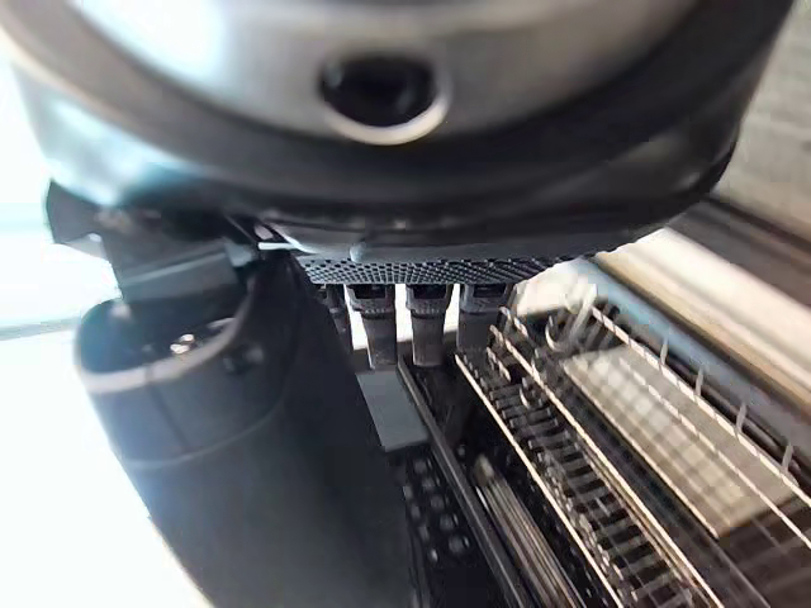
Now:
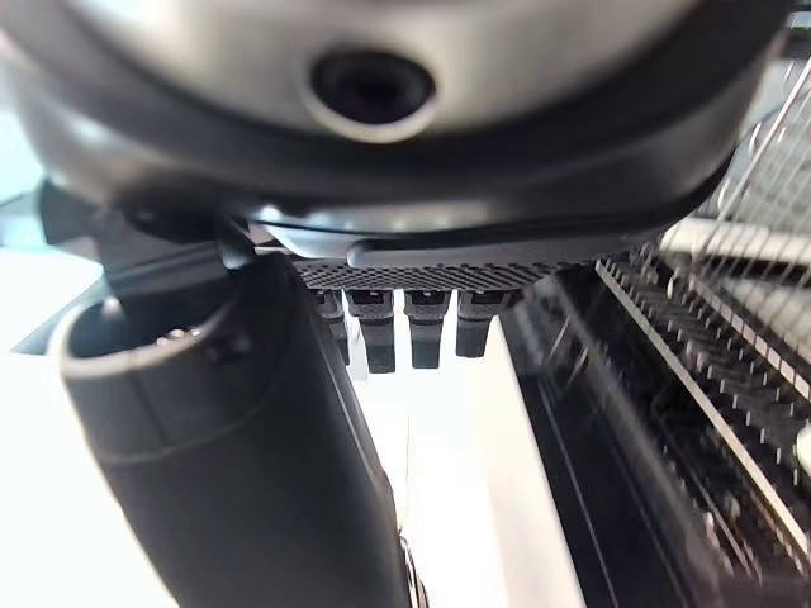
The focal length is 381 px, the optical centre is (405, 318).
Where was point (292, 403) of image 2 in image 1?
on the gripper
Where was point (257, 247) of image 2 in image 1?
moved
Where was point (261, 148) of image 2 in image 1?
moved
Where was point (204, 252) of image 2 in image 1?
moved
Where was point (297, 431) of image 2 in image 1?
on the gripper
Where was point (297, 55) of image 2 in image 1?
moved
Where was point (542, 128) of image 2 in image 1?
on the gripper
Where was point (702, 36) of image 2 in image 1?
on the gripper
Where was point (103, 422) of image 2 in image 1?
moved
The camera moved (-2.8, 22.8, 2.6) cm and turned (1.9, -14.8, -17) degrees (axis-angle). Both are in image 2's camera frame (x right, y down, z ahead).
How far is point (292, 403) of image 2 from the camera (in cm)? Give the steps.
Same point in image 1: it moves with the camera, so can't triangulate
Depth by eye ≈ 6.0 cm
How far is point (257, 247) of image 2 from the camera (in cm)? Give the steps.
Same point in image 1: it moved, so can't triangulate
Depth by eye ≈ 6.3 cm
